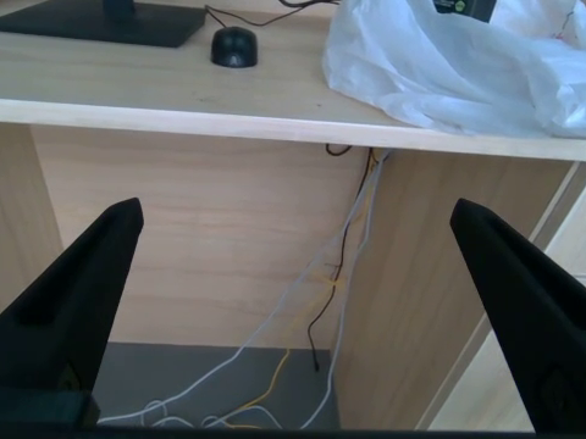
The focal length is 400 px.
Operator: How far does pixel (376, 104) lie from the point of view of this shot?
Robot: About 35.0 cm.
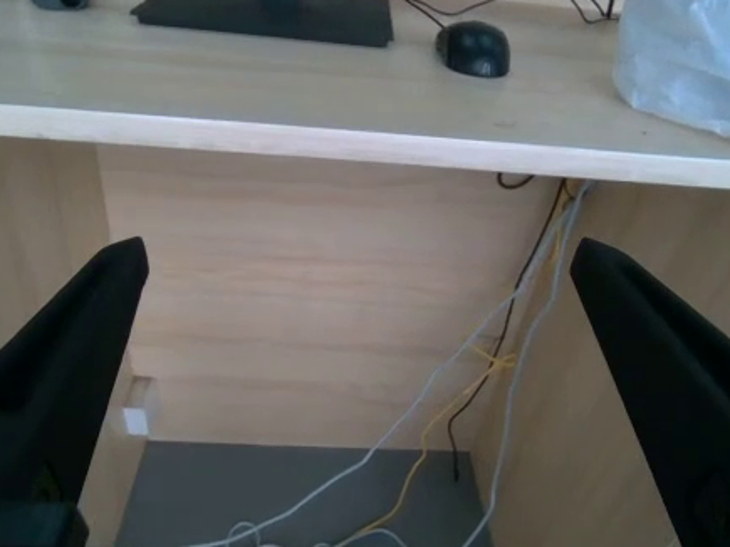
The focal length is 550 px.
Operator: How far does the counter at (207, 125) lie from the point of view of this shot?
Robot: About 30.5 cm.
